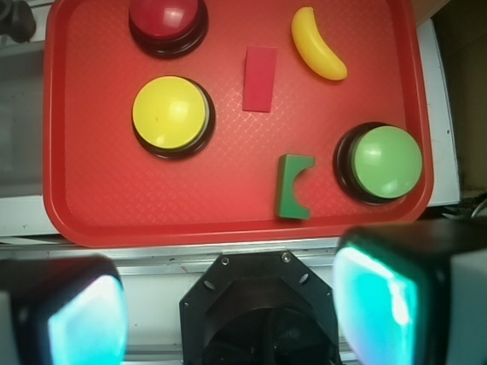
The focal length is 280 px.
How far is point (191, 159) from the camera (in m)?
0.293
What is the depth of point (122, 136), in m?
0.294
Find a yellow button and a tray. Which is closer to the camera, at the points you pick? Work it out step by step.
Yellow button: at (171, 111), depth ≈ 26.0 cm
Tray: at (112, 194), depth ≈ 29.1 cm
Depths: 26.0 < 29.1
Answer: yellow button
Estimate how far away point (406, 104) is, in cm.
29.6
